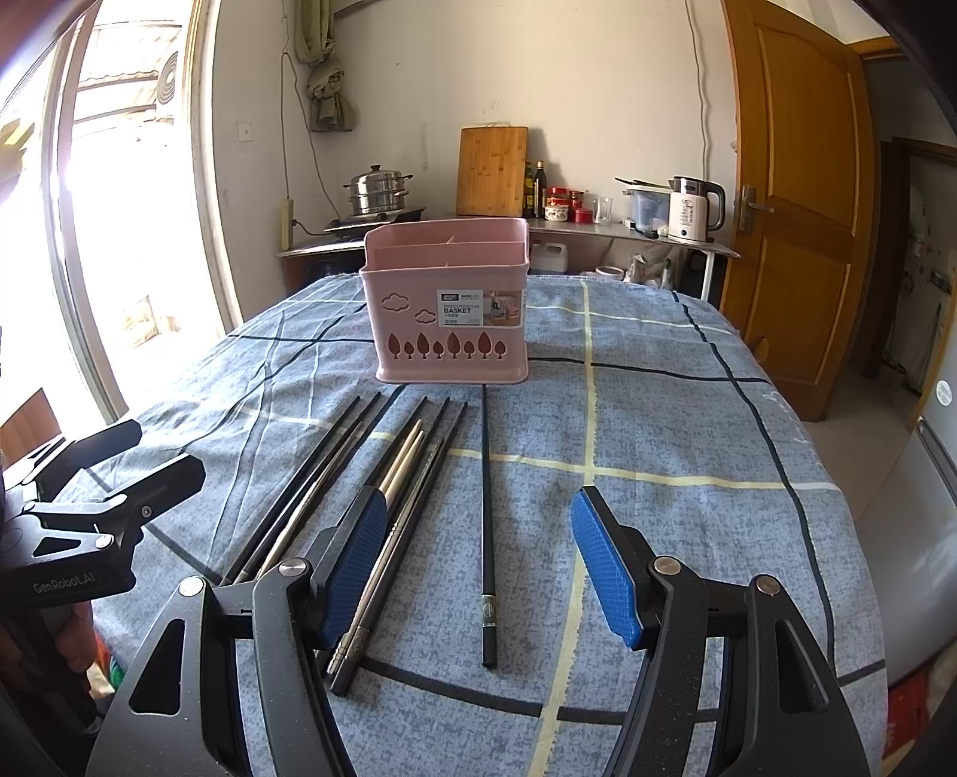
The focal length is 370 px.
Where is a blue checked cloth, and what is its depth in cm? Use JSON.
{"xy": [643, 397], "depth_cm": 30.0}
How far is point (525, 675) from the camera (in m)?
0.128
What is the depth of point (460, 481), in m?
0.234
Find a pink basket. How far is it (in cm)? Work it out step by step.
Location: (443, 284)
Opposite edges: (366, 300), (524, 300)
Span in pixels = 524 - 366 = 158 px
Actual span: about 13.6 cm
Distance from the camera = focal length * actual span / span in pixels = 370 * 13.6 / 158 = 31.8 cm
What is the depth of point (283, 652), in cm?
4.7
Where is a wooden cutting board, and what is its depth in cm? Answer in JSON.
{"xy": [490, 152], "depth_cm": 134.3}
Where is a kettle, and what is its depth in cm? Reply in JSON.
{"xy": [689, 222], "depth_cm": 97.0}
